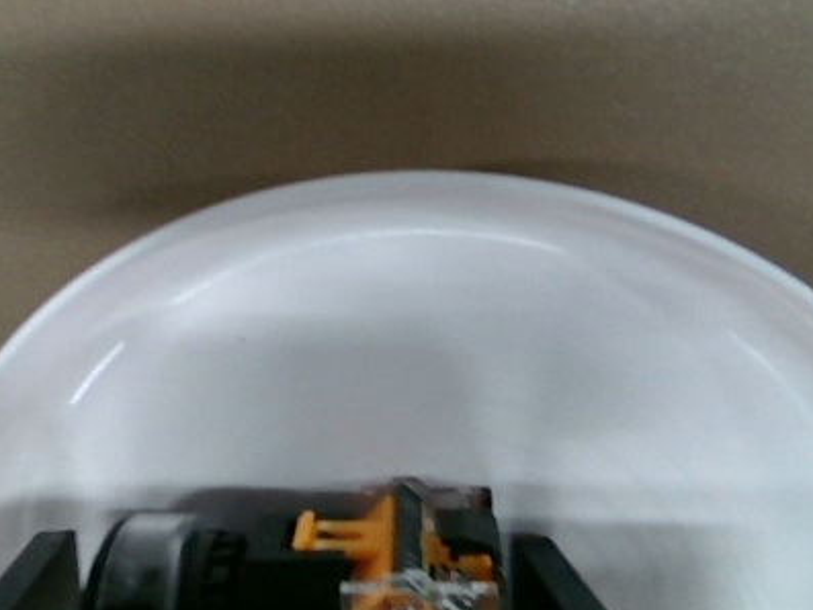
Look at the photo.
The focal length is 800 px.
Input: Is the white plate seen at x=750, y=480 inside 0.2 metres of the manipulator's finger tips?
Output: Yes
